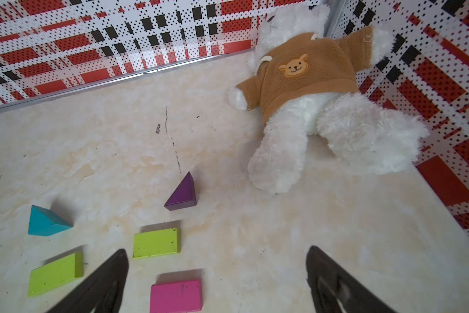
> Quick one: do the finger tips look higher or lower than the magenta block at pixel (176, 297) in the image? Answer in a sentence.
The finger tips are higher in the image.
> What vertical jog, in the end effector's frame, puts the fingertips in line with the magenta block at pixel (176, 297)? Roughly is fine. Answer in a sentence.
The TCP, moving up or down in the tool frame to center on the magenta block at pixel (176, 297), needs to go 6 inches down.
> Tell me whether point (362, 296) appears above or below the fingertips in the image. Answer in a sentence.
In the image, point (362, 296) is below the fingertips.
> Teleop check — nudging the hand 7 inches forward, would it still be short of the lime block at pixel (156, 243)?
no
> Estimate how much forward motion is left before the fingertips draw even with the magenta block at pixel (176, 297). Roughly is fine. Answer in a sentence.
For the fingertips to be even with the magenta block at pixel (176, 297), the arm must advance 2 inches.
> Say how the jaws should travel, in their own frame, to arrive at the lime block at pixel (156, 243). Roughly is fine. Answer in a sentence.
In the gripper frame, the offset from the fingertips to the lime block at pixel (156, 243) is 3 inches to the left, 4 inches down and 4 inches forward.
